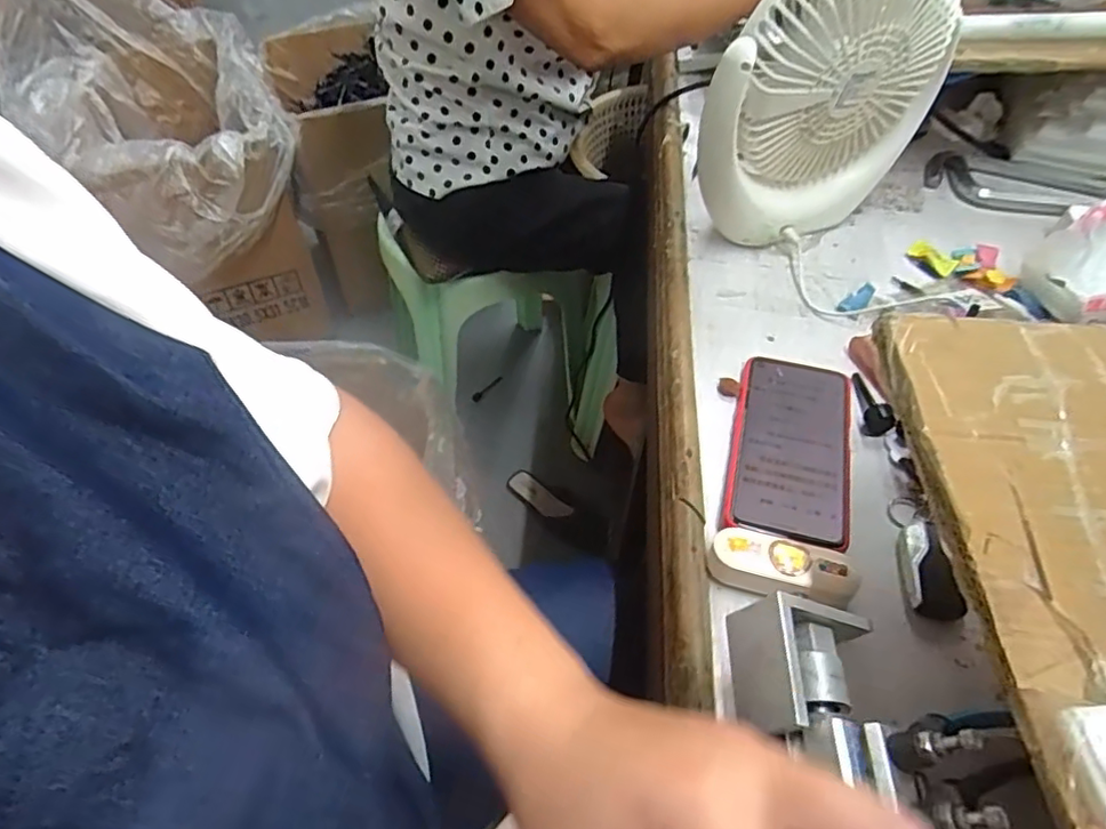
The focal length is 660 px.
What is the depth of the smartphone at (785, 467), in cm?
45.2
